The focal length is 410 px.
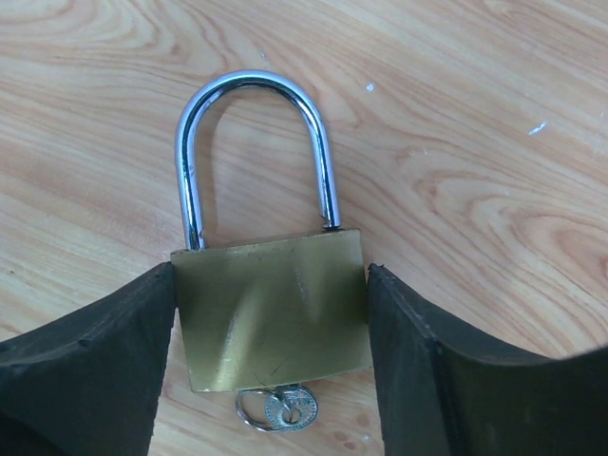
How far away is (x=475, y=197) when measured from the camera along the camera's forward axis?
0.157m

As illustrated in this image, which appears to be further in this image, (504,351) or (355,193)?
(355,193)

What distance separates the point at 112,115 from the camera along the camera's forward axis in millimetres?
151

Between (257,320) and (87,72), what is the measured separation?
113 millimetres

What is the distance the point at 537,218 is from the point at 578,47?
6.5 centimetres

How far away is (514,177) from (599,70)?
50 millimetres

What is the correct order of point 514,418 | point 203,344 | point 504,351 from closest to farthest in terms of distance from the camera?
point 514,418
point 504,351
point 203,344

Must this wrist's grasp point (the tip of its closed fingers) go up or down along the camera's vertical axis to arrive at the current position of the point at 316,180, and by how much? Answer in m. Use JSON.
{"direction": "up", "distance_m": 0.035}

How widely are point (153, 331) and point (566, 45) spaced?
0.176 meters

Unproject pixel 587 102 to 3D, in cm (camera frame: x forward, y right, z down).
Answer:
(15.6, 10.5, -4.7)

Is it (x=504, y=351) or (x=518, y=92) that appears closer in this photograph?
(x=504, y=351)

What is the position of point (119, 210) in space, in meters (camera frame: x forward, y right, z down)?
(0.153, -0.071, -0.007)

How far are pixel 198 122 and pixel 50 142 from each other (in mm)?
58

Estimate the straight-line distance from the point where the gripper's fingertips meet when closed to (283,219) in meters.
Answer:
0.022

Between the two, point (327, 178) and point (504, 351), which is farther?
point (327, 178)

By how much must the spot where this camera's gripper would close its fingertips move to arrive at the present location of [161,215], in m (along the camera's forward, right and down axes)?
(0.005, -0.041, -0.022)

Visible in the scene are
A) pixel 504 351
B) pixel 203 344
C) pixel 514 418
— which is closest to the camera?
pixel 514 418

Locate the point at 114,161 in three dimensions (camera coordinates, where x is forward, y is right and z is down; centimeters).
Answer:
(15.2, -7.3, -2.5)

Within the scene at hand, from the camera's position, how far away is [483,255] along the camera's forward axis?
6.22 inches

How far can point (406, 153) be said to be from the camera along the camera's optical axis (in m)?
0.155

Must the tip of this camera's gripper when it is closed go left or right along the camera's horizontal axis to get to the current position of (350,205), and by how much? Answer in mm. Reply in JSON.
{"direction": "right", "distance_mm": 31}

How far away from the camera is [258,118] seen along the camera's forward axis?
0.500 feet

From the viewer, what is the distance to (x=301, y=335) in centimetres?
14.4

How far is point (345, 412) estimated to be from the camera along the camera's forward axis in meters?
0.160

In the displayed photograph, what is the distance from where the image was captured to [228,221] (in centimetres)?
15.4

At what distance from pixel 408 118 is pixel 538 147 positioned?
50 mm

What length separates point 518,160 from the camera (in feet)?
0.513
